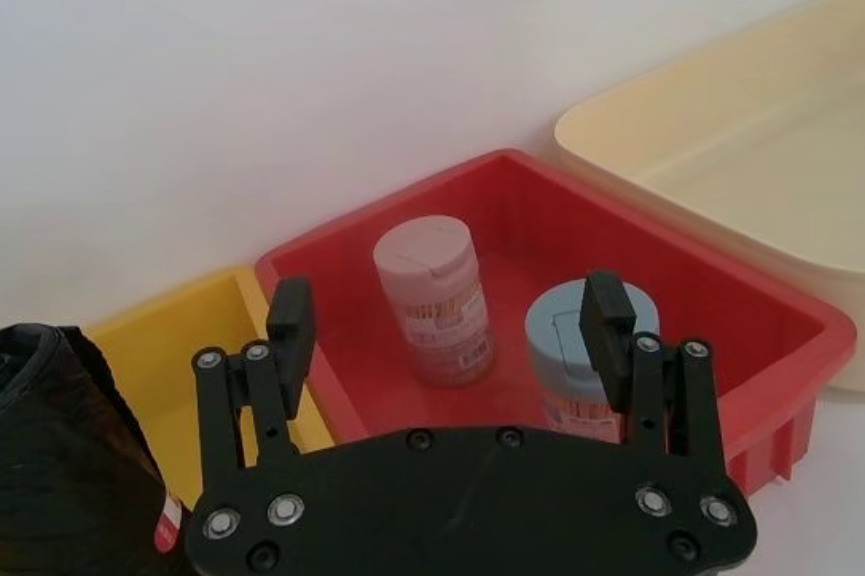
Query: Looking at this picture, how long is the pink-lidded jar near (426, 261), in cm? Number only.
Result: 8.8
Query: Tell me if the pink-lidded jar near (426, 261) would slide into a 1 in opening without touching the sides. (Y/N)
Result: N
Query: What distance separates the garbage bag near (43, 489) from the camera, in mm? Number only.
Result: 153
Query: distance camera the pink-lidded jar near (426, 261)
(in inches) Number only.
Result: 11.7
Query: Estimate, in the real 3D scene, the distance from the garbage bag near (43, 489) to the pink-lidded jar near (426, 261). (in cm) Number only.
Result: 17.7
